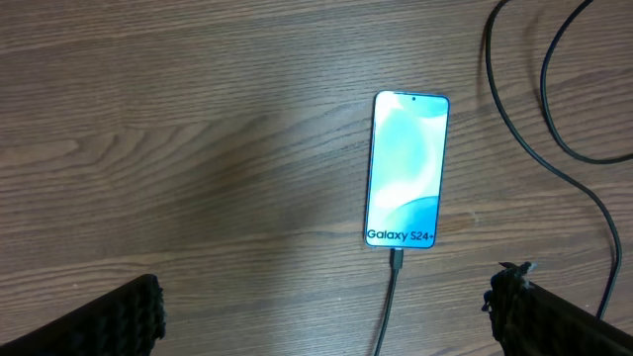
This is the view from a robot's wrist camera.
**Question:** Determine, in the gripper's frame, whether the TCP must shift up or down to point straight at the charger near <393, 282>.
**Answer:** Go down.

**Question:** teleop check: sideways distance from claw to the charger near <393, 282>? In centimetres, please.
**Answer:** About 8.2 cm to the right.

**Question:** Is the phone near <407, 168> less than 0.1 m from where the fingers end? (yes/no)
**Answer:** no

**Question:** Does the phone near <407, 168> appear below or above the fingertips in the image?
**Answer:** In the image, the phone near <407, 168> is above the fingertips.

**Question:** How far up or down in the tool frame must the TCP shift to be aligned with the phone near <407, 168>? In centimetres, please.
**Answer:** Move 6.2 cm down.

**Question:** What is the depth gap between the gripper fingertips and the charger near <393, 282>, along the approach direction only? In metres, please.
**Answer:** About 0.191 m along the axis.

